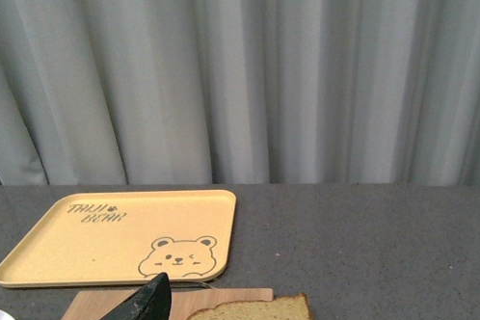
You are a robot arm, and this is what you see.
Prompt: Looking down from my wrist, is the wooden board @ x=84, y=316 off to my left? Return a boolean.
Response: True

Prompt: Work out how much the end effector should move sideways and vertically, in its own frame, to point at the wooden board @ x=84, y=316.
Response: 9.7 inches to the left, then 10.6 inches down

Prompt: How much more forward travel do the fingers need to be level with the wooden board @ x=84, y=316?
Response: 9.2 inches

